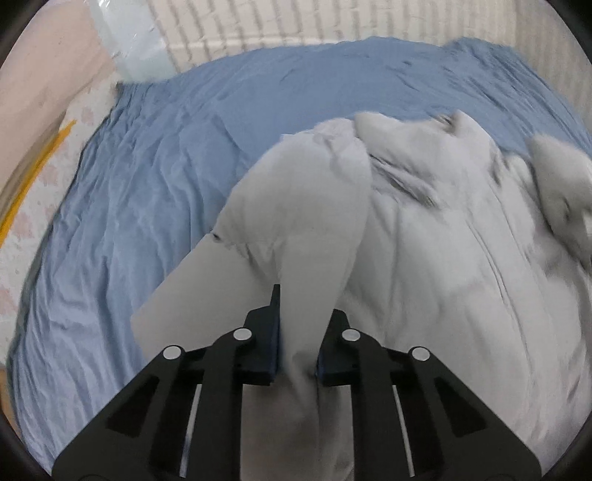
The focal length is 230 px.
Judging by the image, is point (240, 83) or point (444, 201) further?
point (240, 83)

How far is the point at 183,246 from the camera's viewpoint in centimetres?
24.3

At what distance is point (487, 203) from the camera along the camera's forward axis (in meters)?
0.174

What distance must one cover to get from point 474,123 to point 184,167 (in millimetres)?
448

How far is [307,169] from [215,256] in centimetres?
10.3

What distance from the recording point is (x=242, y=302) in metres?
0.141

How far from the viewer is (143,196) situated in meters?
0.313

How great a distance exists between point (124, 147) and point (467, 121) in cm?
74.6

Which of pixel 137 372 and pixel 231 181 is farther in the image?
pixel 231 181

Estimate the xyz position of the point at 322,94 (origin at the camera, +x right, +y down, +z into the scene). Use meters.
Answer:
(0.053, -0.289, 0.398)

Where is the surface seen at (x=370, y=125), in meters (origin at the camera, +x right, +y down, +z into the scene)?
(0.083, -0.127, 0.227)

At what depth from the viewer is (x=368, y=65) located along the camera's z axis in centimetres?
47.4

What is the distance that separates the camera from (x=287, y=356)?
86mm

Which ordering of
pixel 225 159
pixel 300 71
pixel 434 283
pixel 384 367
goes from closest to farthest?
pixel 384 367, pixel 434 283, pixel 225 159, pixel 300 71

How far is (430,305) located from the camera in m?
0.147

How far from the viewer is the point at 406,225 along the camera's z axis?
177mm

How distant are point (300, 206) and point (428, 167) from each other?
13.7cm

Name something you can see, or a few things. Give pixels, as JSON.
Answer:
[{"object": "pale translucent bag", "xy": [133, 43]}]
